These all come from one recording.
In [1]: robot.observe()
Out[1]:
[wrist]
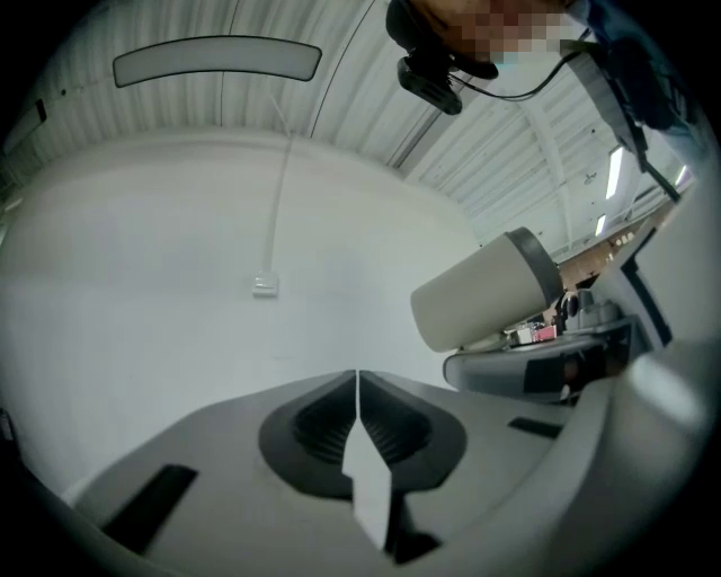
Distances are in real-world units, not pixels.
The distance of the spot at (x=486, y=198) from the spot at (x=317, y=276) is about 2.365 meters.
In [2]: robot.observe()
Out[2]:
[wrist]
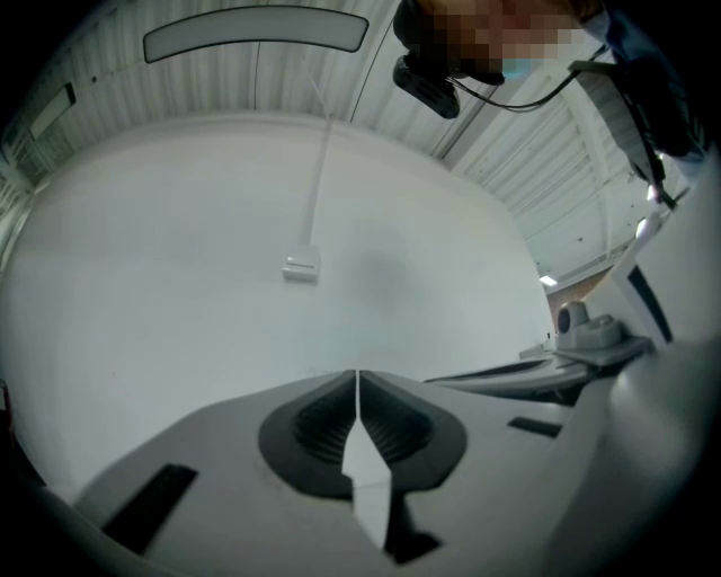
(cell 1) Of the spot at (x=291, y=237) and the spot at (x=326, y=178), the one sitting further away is the spot at (x=326, y=178).
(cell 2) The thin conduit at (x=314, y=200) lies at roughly 0.558 meters from the camera.
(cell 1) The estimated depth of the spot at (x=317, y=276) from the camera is 0.702 meters.
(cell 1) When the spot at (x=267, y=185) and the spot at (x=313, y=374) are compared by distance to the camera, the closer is the spot at (x=313, y=374).
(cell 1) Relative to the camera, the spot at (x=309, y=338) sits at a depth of 0.609 meters.
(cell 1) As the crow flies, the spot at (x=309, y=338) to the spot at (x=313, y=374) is 0.134 meters.
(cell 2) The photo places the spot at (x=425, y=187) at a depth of 0.859 meters.
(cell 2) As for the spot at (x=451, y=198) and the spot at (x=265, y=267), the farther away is the spot at (x=451, y=198).
